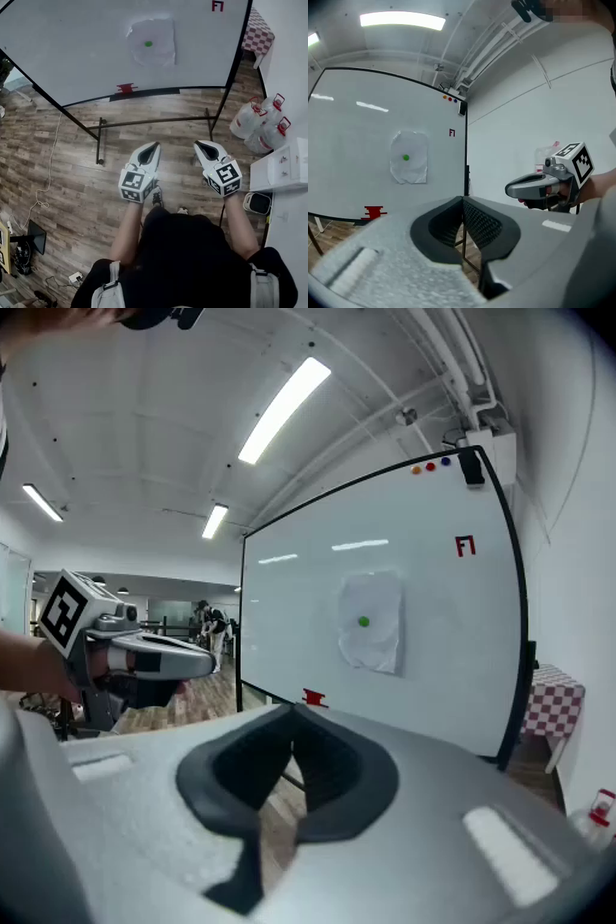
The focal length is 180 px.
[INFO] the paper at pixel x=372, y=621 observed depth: 55 centimetres
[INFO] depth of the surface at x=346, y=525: 63 centimetres
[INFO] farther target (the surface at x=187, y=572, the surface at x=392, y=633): the surface at x=187, y=572
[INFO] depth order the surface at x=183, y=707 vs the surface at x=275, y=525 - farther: the surface at x=183, y=707
